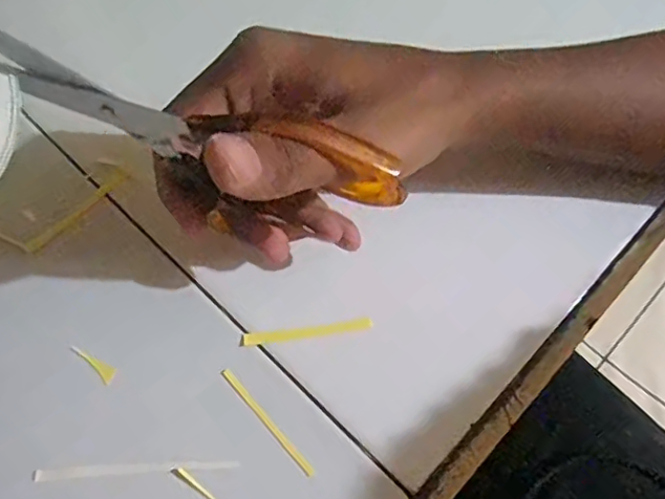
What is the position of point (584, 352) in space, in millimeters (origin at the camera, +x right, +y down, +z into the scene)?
(436, 178, 1016)

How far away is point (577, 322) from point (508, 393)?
48mm

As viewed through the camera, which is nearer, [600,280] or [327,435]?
[327,435]

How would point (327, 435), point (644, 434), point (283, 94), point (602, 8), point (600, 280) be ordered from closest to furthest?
point (283, 94) < point (327, 435) < point (600, 280) < point (644, 434) < point (602, 8)

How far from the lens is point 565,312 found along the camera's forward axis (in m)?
0.263

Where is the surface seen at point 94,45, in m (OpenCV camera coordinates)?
(-0.195, -0.167, 0.482)

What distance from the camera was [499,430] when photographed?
0.775 ft

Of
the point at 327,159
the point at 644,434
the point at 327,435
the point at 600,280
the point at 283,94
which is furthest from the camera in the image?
the point at 644,434

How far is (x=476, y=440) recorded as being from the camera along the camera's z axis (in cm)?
23.5

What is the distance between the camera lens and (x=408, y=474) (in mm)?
232

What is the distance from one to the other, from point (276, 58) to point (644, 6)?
0.363 meters

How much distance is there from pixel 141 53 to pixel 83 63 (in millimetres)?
49

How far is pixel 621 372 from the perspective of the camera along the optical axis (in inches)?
39.20

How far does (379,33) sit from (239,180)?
0.434 metres

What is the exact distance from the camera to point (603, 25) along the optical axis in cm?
47.4

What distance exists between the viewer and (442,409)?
0.246 meters

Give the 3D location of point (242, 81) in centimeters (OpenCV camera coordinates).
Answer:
(-3.3, -6.1, 21.5)

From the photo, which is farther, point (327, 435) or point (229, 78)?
point (327, 435)

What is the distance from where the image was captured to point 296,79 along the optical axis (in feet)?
0.692

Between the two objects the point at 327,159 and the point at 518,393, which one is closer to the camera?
the point at 327,159

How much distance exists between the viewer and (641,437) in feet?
1.367

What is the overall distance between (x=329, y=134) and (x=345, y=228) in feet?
0.235
